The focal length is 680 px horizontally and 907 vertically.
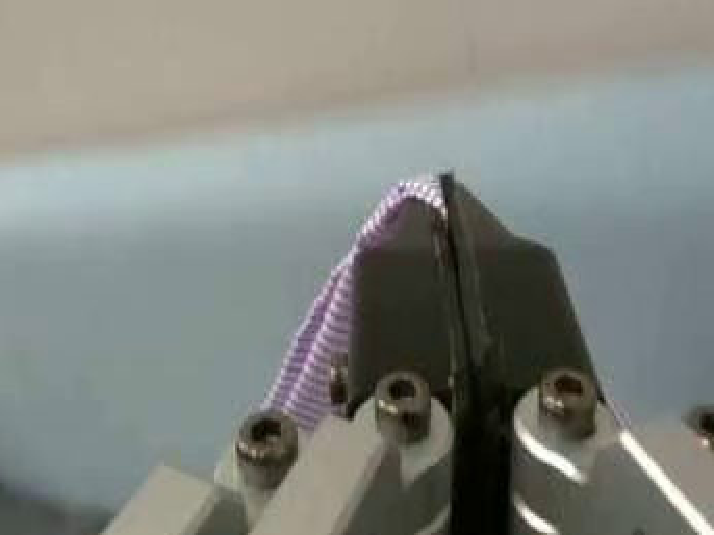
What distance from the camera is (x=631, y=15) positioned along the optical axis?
1.628 ft

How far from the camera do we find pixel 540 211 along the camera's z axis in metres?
0.457

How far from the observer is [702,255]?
41.7cm

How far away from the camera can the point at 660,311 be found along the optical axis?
17.43 inches

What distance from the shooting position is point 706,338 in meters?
0.436

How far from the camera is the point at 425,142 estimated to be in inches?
19.28
